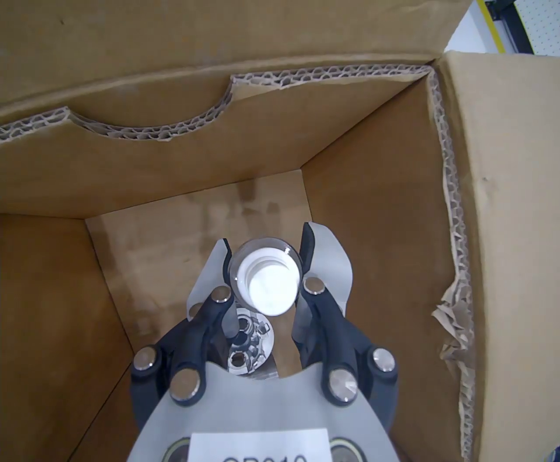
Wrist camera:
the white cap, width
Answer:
~2.7 cm
